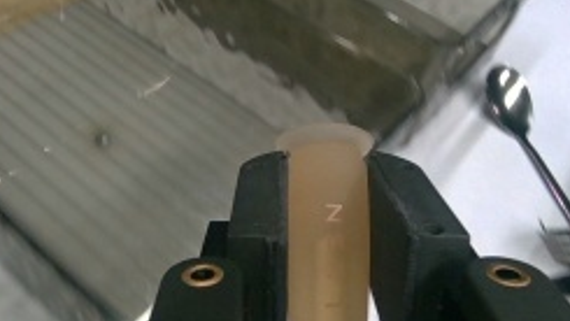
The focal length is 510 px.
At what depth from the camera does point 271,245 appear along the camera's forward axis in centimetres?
7.5

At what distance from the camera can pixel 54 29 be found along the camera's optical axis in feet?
1.033

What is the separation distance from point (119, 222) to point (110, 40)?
0.438ft

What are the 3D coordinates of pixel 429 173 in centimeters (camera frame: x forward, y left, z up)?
(29.4, -8.4, -0.7)

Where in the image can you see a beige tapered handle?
[324, 147]

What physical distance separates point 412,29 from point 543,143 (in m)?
0.142

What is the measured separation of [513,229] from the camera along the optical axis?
0.910 feet

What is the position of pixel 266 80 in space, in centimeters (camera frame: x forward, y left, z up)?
(27.7, 1.0, 4.4)

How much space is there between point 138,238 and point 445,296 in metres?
0.183

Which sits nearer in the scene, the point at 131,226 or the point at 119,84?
the point at 131,226

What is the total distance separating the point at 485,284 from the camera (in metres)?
0.067

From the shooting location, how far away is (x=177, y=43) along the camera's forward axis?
12.05 inches

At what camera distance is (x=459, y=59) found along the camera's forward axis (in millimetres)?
268

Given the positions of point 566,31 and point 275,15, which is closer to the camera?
point 275,15

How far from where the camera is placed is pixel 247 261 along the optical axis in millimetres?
76

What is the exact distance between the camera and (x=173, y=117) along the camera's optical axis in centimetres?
28.1

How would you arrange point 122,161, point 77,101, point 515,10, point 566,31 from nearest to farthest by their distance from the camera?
1. point 122,161
2. point 77,101
3. point 515,10
4. point 566,31

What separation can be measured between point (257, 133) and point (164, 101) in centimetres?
5.7
